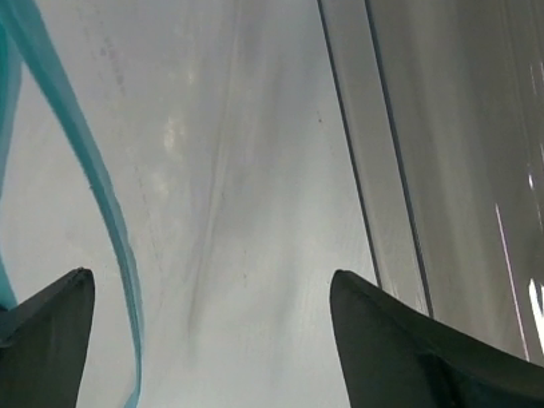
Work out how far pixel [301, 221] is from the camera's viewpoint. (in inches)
12.1 inches.
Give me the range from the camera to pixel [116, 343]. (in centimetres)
The depth is 38.5 centimetres.
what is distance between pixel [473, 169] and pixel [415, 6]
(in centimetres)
I get 8.4 centimetres.
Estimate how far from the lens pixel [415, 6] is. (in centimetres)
Roughly 26.1 centimetres from the viewpoint.
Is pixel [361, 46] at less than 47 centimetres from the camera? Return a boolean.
true
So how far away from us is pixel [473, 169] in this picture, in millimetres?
It's roughly 266 millimetres from the lens.
